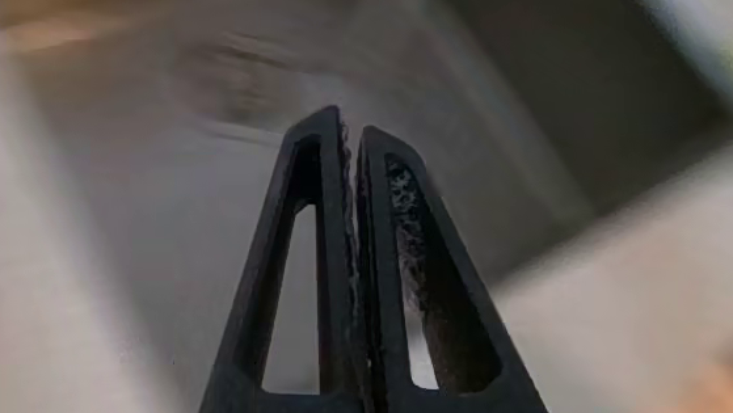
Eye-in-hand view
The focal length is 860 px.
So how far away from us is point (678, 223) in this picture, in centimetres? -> Around 56.5 centimetres
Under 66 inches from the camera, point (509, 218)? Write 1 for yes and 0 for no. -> 1
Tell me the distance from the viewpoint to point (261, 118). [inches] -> Around 29.7 inches
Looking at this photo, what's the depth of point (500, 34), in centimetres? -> Around 83.6 centimetres
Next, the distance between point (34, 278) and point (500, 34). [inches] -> Around 21.9 inches
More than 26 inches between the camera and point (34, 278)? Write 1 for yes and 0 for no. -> 0
